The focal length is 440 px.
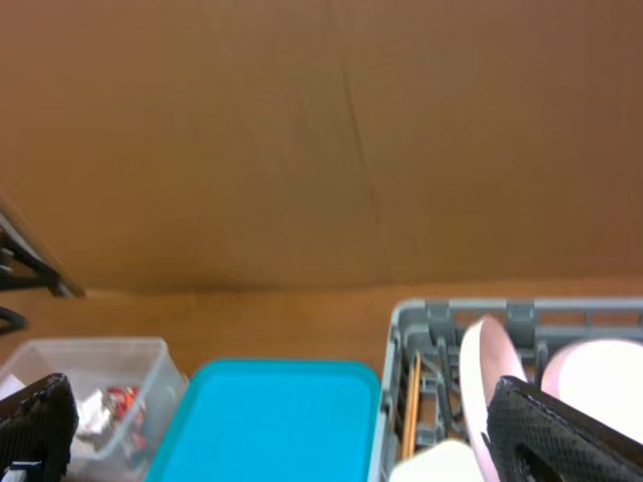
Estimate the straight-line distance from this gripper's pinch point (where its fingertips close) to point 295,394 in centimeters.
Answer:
57.7

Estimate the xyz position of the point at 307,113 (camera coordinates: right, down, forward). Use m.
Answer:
(-0.020, -0.177, 0.601)

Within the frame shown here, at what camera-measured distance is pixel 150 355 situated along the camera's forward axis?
674mm

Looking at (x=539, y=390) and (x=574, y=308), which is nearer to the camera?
(x=539, y=390)

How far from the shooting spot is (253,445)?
1.931ft

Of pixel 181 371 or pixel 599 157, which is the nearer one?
pixel 599 157

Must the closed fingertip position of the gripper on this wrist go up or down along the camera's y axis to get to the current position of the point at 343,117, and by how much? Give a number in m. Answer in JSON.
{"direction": "up", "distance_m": 0.203}

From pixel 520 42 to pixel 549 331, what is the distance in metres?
0.337

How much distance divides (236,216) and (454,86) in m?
0.400

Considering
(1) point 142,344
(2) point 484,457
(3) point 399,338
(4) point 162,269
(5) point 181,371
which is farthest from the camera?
(4) point 162,269

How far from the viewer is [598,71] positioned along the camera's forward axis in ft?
1.673

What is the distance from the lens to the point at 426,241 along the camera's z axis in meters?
0.708

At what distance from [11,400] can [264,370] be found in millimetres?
637

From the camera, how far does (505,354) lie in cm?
46.9

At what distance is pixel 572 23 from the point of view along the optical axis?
48.3 cm

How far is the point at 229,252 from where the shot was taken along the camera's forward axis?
0.813 meters

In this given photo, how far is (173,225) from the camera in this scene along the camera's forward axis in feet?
2.616

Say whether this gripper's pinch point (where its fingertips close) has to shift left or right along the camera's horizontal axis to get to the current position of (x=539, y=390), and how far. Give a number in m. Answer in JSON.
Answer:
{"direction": "right", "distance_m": 0.051}

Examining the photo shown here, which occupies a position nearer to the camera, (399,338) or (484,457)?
(484,457)

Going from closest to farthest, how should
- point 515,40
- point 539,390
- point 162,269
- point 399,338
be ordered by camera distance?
point 539,390 → point 515,40 → point 399,338 → point 162,269

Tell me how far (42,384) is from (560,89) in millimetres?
592

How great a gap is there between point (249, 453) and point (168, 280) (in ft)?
1.480

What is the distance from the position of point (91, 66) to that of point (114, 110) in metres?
0.070

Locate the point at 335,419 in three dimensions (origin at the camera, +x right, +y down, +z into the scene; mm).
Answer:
(18, 240, 588)

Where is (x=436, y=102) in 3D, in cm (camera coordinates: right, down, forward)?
(14.3, -17.5, 56.2)

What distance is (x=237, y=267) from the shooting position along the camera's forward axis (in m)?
0.834

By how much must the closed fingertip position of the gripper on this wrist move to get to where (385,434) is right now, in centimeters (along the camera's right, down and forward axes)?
(7.4, 16.7, 36.5)
